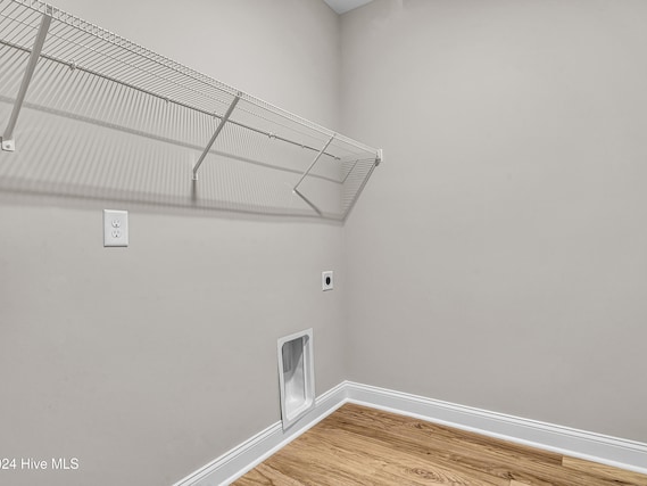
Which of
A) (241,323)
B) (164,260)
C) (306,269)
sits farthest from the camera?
(306,269)

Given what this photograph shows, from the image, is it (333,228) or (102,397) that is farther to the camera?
(333,228)

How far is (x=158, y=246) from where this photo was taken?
1.33m

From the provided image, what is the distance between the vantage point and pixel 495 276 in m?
1.83

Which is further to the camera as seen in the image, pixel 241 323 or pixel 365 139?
pixel 365 139

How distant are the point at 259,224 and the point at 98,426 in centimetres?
94

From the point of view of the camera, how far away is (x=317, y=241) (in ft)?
6.87

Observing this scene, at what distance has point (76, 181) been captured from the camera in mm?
1117

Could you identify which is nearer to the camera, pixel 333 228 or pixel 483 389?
pixel 483 389

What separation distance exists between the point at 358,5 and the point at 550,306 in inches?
78.9

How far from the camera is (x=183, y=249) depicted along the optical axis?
4.61ft

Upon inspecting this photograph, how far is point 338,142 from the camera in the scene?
2.17m

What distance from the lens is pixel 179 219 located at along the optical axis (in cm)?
140

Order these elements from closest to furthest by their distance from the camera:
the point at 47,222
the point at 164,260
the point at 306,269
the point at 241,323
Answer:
1. the point at 47,222
2. the point at 164,260
3. the point at 241,323
4. the point at 306,269

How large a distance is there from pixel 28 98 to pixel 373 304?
178 centimetres

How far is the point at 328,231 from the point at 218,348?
93 cm

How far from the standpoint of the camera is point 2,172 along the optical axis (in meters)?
0.98

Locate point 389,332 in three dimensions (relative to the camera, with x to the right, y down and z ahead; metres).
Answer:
(0.39, 0.52, 2.16)

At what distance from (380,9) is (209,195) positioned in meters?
1.56

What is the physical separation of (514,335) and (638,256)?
0.62 meters

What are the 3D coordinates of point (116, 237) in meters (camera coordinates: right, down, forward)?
(-0.65, -0.02, 1.21)

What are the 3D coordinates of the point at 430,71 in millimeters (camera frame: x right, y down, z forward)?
(584, -934, 2000)

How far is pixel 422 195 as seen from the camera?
2.03 metres
